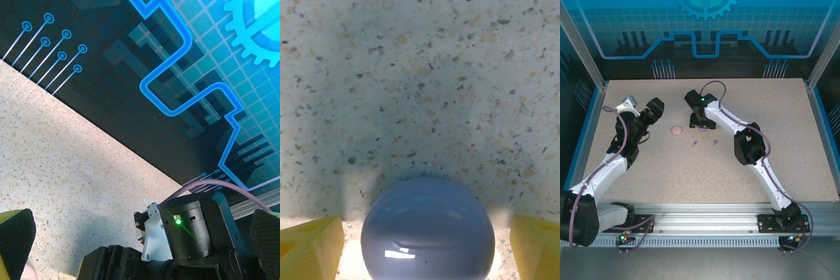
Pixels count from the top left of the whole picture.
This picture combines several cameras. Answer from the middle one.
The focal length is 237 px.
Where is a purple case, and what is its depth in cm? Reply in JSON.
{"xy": [428, 243], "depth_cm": 7.8}
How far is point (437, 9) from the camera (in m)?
0.08
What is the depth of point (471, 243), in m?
0.08
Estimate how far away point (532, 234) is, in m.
0.08
